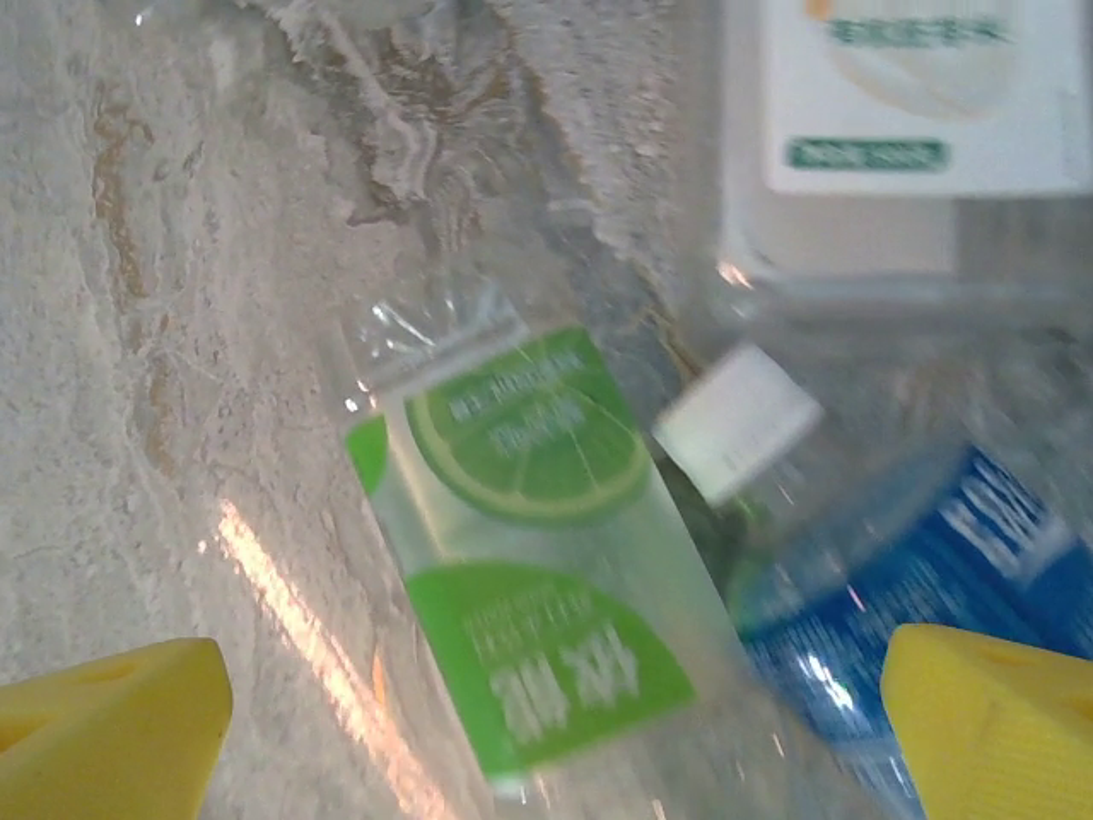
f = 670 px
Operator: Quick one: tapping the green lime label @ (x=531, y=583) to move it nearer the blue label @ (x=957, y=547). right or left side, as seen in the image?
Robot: left
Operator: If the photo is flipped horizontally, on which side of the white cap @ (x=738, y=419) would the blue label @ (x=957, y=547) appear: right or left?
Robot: left
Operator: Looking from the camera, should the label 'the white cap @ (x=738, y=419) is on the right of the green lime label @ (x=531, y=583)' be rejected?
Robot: no
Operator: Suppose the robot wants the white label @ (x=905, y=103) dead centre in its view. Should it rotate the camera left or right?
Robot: right
